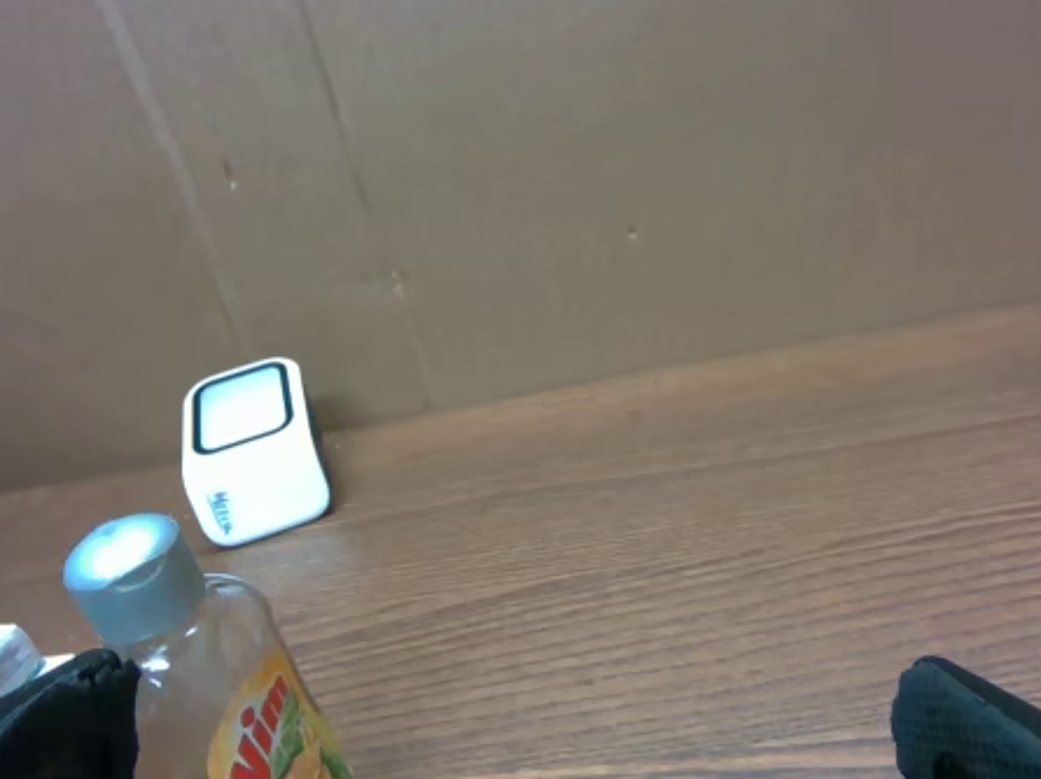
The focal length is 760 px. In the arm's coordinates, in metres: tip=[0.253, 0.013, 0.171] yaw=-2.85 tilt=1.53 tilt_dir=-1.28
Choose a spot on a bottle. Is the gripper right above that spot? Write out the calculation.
Bottle: pixel (243, 770)
Spot straight below the gripper: below the image
Offset right in the image ≈ -0.109 m
Offset up in the image ≈ 0.081 m
Image right, in the arm's axes = (cos(yaw), sin(yaw)) = (cos(-2.85), sin(-2.85)) = (-0.958, -0.287)
Image up, in the arm's axes = (-sin(yaw), cos(yaw)) = (0.287, -0.958)
Move = offset right × image right + offset up × image up = -0.109 × (-0.958, -0.287) + 0.081 × (0.287, -0.958) = (0.128, -0.046) m
New position = tip + move = (0.253, 0.013) + (0.128, -0.046) = (0.381, -0.033) m
Length of the move = √(0.128² + (-0.046)²) = 0.136 m
Lined up (within 0.02 m)? 0.136 ≥ 0.02, so no
